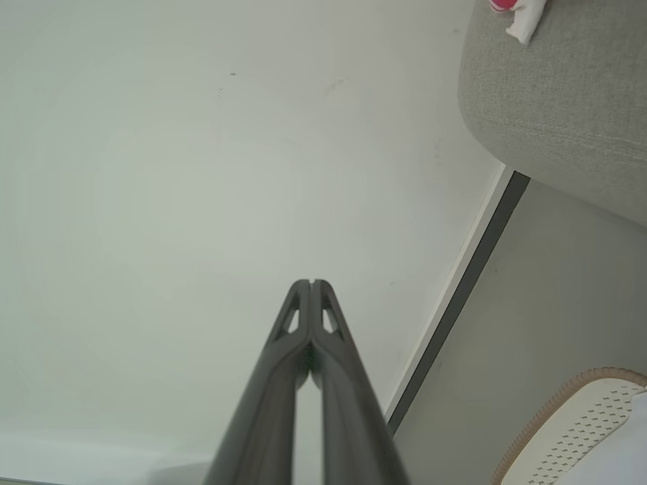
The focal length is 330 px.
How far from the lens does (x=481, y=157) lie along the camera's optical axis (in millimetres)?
653

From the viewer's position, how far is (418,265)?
0.740m

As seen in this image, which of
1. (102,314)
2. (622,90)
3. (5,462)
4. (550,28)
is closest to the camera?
(622,90)

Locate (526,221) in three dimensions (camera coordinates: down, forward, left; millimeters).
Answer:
(-43, 675, -409)

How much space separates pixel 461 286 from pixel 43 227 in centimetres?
88.5

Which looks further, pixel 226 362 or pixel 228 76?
pixel 226 362

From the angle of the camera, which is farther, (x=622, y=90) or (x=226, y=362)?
(x=226, y=362)

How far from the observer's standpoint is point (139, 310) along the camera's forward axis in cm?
70.4

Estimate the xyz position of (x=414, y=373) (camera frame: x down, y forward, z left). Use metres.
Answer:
(0.354, 0.865, -0.241)

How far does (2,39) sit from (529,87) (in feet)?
2.354

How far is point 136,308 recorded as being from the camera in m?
0.701

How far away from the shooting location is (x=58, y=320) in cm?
68.6

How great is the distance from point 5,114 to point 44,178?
0.369 feet

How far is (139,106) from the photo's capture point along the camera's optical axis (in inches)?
21.68

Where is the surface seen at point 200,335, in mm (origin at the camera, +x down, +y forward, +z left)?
(221, 750, 295)

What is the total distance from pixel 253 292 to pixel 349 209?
0.279 meters

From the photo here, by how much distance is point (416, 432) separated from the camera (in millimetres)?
877

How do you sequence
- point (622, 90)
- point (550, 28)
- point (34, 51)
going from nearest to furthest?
point (622, 90)
point (550, 28)
point (34, 51)

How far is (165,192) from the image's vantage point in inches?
24.05

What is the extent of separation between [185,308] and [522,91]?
0.702m

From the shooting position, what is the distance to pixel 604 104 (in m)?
0.194

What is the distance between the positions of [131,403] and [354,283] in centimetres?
67.3

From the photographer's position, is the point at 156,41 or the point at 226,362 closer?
the point at 156,41
